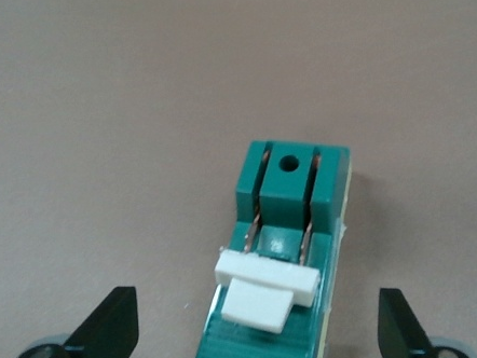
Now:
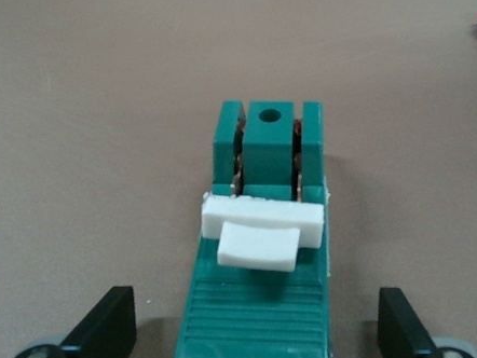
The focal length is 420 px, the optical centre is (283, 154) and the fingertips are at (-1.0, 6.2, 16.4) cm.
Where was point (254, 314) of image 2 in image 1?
[252, 354]
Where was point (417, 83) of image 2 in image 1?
[471, 87]
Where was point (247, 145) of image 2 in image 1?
[263, 196]
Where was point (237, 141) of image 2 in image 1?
[258, 187]
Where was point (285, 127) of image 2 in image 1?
[300, 180]
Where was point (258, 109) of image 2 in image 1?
[280, 154]
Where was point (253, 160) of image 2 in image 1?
[270, 206]
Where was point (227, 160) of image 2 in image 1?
[247, 204]
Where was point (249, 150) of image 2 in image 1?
[266, 200]
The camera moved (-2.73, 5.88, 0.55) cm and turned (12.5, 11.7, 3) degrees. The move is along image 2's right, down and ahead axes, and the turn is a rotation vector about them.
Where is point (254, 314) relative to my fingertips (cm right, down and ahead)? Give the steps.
Same point in image 1: (252, 354)
Lens distortion: small
Corrected for the turn = (252, 354) rotated by (-12.5, -11.7, -3) degrees = (167, 497)
Parallax in y = 497 − 314 = 183 px
Pixels from centre = 497 − 154 = 343 px
Depth = (focal length × move down − pixels from centre × move ahead) / parallax = (420 × 5.88 − 343 × 0.55) / 183 = (2469.6 − 188.65) / 183 = 2280.95 / 183 = 12.5 cm
Right of the camera = (x − centre x) × depth / focal length = (254 − 283) × 12.5 / 420 = -0.9 cm
Down from the camera = (y − centre y) × depth / focal length = (314 − 154) × 12.5 / 420 = 4.8 cm
Offset = (right, down, depth) − fingertips = (-0.9, 4.8, 12.5) − (-1.0, 6.2, 16.4) = (0.1, -1.4, -3.9) cm
Is that point where the fingertips would close? maybe
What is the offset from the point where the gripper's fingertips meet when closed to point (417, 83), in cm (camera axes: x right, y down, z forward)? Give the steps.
Same point in image 1: (471, 87)
Lens distortion: small
Corrected for the turn = (471, 87) rotated by (-12.5, -11.7, -3) degrees = (373, 174)
Parallax in y = 174 − 83 = 91 px
Pixels from centre = 174 − 154 = 20 px
Depth = (focal length × move down − pixels from centre × move ahead) / parallax = (420 × 5.88 − 20 × 0.55) / 91 = (2469.6 − 11) / 91 = 2458.6 / 91 = 27.0 cm
Right of the camera = (x − centre x) × depth / focal length = (417 − 283) × 27.0 / 420 = 8.6 cm
Down from the camera = (y − centre y) × depth / focal length = (83 − 154) × 27.0 / 420 = -4.6 cm
Offset = (right, down, depth) − fingertips = (8.6, -4.6, 27.0) − (-1.0, 6.2, 16.4) = (9.6, -10.8, 10.6) cm
Is that point where the fingertips would close? no
